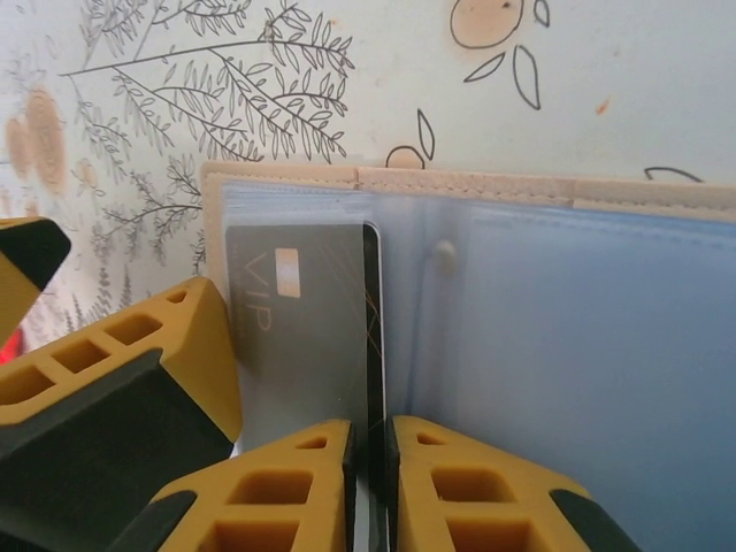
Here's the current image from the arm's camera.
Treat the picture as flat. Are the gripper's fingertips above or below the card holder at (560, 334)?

The gripper's fingertips appear below the card holder at (560, 334) in the picture.

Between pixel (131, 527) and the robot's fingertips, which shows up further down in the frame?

Pixel (131, 527) is further down in the frame.

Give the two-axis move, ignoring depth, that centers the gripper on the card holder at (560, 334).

Slide 1.2 inches right and 1.2 inches up.

